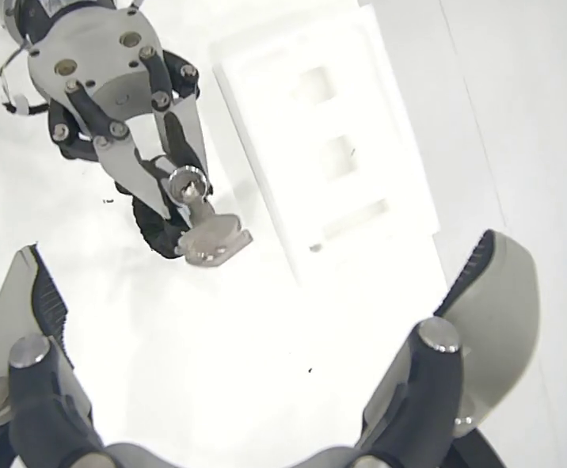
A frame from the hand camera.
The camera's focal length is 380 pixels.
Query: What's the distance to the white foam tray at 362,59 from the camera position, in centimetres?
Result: approx. 45.6 cm
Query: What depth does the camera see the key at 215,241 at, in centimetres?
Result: approx. 17.8 cm
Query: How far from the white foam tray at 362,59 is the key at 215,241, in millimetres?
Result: approx. 372 mm
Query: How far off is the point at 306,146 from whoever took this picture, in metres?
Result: approx. 0.459 m
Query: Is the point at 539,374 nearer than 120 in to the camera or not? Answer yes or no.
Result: yes
